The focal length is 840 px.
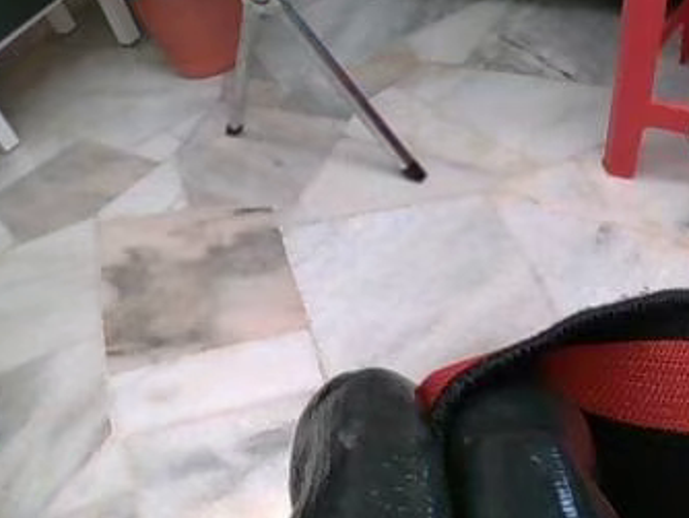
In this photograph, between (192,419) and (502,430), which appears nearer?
(502,430)

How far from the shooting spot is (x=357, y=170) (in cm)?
135.3

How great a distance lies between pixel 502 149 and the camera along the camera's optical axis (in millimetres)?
1294

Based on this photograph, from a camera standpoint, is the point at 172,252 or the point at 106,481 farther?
the point at 172,252

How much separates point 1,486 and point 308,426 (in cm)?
113.8

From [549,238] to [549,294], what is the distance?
0.100m

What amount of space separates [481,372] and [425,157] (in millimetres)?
1264

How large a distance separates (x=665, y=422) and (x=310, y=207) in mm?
1231

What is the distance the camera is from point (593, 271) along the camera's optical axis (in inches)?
42.40

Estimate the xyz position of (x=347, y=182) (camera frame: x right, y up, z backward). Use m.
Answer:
(0.004, 0.119, -1.338)

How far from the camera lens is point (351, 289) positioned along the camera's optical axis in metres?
1.169

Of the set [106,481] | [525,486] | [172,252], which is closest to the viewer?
[525,486]

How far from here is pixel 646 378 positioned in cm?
9.3

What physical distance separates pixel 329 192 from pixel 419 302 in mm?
294

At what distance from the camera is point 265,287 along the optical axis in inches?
47.97

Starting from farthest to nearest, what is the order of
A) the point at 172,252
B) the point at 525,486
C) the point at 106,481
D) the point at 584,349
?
the point at 172,252
the point at 106,481
the point at 584,349
the point at 525,486

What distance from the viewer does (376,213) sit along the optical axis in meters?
1.265

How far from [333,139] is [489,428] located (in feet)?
4.505

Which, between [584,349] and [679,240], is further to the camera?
[679,240]

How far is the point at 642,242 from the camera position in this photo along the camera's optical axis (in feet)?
3.571

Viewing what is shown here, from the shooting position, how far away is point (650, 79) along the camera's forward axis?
108.3 cm

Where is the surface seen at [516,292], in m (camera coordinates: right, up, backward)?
(0.224, -0.044, -1.085)

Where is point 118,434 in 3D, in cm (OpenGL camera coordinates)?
(-30.2, -23.4, -109.7)
